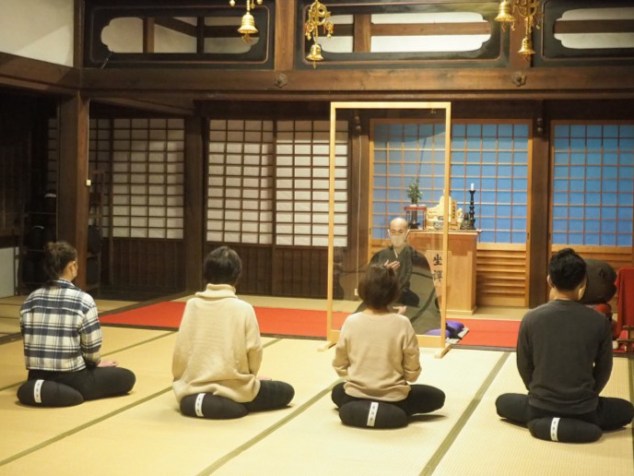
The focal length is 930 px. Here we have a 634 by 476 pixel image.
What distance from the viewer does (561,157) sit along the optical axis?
853 centimetres

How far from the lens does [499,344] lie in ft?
21.7

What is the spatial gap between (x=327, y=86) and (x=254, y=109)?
6.87 feet

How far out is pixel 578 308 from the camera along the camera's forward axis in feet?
12.8

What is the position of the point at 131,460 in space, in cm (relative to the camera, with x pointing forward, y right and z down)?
(362, -73, 87)

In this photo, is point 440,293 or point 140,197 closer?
point 440,293

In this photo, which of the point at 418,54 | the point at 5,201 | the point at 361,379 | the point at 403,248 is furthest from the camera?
the point at 5,201

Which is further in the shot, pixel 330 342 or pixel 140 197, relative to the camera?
pixel 140 197

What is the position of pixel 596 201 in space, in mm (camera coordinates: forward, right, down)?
(8508, 2569, -334)

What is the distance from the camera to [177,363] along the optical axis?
4305 mm

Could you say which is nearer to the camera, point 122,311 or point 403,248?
point 403,248

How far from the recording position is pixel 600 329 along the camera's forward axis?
3.87 m

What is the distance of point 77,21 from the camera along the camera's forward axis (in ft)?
25.4

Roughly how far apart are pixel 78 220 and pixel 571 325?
505cm

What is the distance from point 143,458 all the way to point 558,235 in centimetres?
580

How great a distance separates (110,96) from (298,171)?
2.19m

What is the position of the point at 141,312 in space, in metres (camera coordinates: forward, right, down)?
(7.90, -1.50, 0.63)

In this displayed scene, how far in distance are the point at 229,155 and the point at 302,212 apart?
0.96m

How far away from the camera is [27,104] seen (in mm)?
9375

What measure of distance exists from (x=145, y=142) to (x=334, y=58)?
10.2ft

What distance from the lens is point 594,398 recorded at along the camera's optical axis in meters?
3.94

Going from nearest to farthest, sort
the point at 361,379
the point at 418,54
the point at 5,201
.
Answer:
the point at 361,379 < the point at 418,54 < the point at 5,201

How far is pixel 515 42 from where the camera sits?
22.7ft
